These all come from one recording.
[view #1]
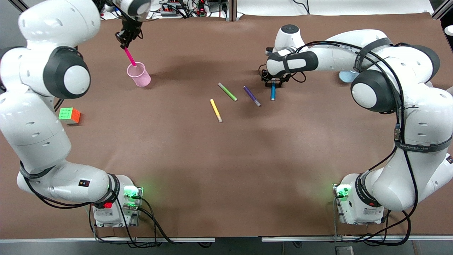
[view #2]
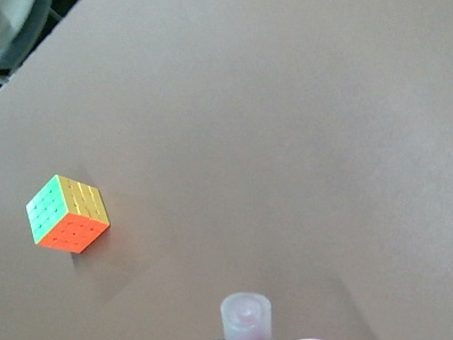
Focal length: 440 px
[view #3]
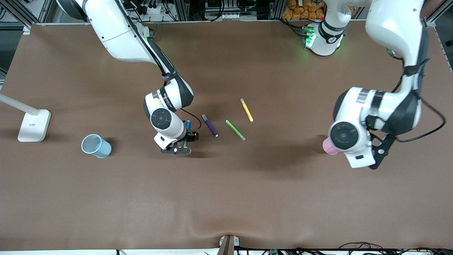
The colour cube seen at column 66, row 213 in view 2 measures 93 mm across.
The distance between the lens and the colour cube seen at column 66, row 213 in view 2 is 478 mm.
